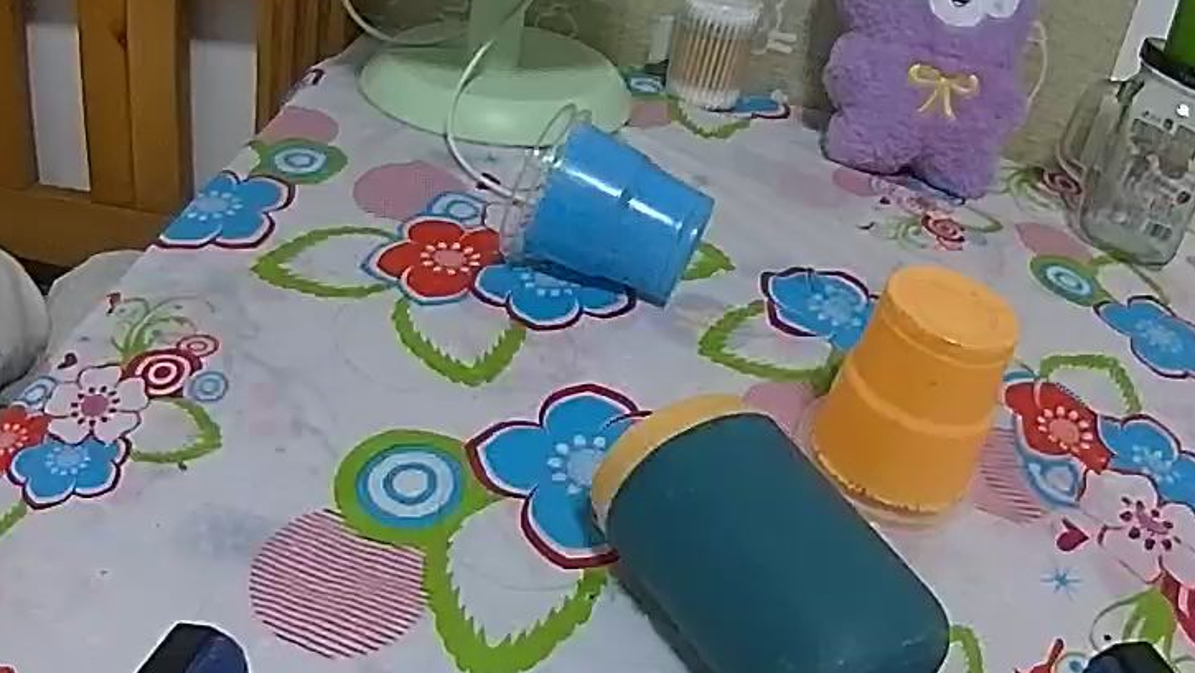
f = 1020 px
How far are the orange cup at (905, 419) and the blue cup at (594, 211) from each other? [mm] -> 168
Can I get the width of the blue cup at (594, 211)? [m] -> 0.083
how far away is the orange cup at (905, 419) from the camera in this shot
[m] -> 0.354
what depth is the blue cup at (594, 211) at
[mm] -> 441
